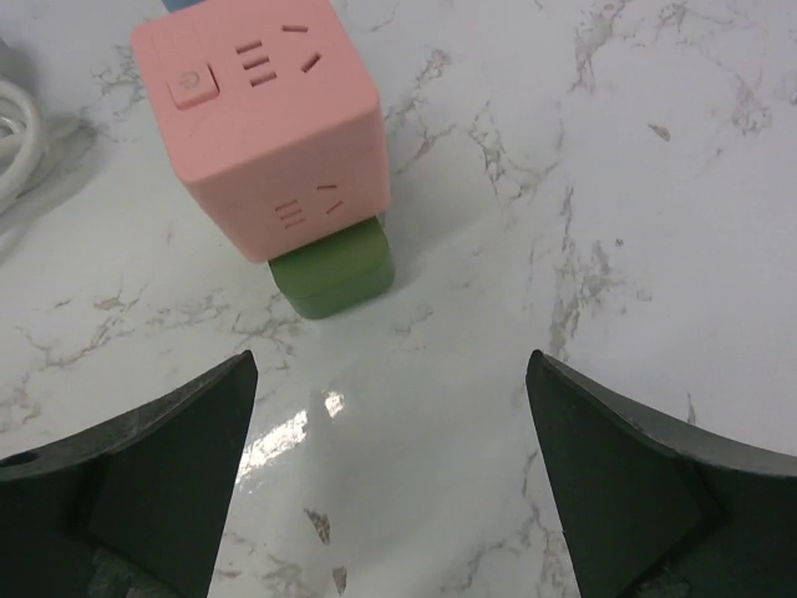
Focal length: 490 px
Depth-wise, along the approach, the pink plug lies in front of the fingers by 4.9 centimetres.
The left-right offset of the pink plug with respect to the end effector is 3.4 centimetres to the left.
